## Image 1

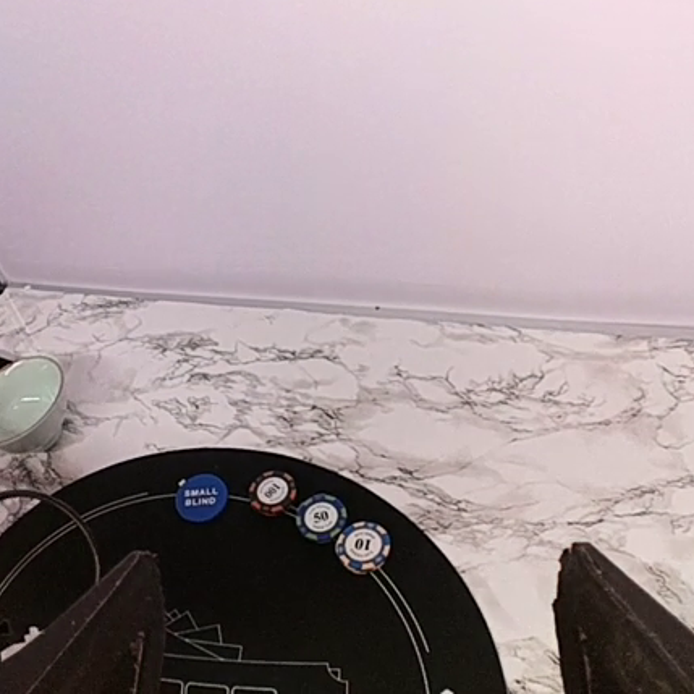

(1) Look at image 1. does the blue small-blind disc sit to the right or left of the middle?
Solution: left
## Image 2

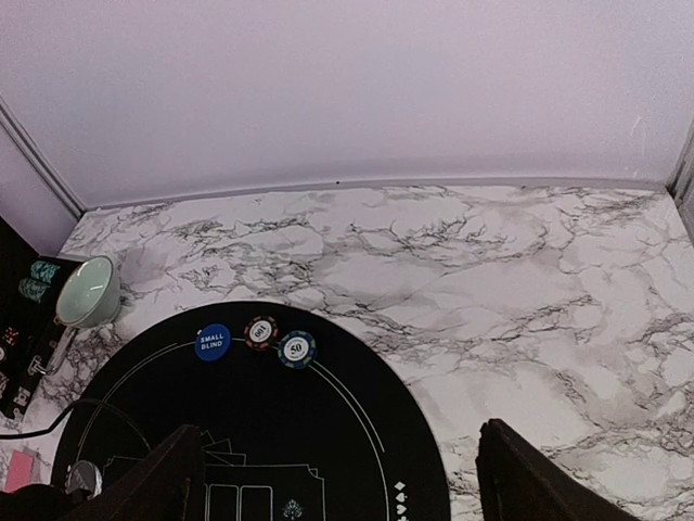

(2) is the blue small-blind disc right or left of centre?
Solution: left
